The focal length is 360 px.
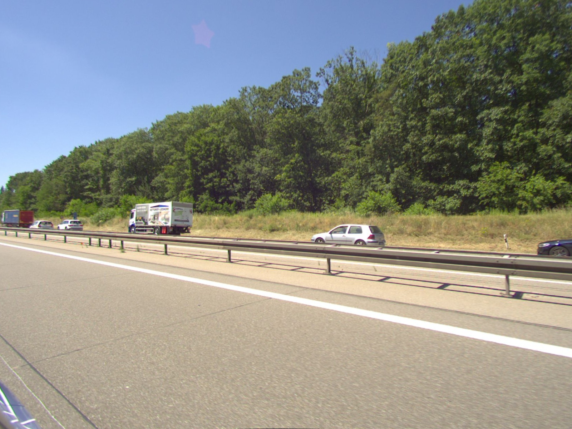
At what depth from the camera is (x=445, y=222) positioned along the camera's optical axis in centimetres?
2805

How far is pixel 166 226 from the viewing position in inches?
1420

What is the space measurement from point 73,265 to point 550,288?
12.7 metres

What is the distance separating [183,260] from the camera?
12796 millimetres

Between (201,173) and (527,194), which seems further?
(201,173)

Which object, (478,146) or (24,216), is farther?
(24,216)

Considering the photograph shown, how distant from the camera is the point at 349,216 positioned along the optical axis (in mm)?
34222

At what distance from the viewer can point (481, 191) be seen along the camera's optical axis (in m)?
32.8

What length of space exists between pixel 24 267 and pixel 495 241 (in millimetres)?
26181

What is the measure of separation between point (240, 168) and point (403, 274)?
5581 centimetres

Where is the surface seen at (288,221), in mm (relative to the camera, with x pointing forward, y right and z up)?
(38845, 251, -752)

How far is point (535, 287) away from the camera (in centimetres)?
744

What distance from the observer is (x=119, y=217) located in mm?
68045

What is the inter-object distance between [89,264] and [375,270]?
908 cm

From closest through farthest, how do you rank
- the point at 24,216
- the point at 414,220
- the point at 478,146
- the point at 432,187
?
1. the point at 414,220
2. the point at 478,146
3. the point at 432,187
4. the point at 24,216

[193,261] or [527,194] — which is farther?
[527,194]

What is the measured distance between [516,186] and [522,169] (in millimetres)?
1593

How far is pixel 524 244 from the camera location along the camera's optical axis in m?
23.2

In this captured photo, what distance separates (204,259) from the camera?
42.4 feet

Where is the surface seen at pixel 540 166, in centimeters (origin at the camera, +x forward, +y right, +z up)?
(3218, 2279, 418)

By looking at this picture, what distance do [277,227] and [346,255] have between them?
97.8 ft

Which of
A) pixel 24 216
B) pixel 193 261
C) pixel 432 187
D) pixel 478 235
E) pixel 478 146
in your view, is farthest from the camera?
pixel 24 216

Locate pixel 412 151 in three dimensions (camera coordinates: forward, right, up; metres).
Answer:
(40.98, 14.49, 7.02)
